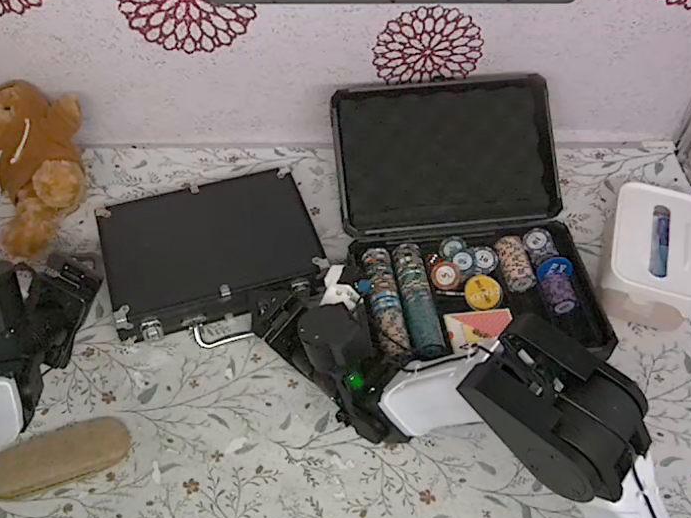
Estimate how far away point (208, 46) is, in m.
1.135
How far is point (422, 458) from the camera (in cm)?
90.6
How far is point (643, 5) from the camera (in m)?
1.083
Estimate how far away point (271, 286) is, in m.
0.997
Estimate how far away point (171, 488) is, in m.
0.886
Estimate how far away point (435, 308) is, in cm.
100.7
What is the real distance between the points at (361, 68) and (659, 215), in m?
0.488
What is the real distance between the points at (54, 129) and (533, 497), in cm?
83.0
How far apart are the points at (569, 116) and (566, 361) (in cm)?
74.7
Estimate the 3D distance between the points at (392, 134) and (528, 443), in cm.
60.0
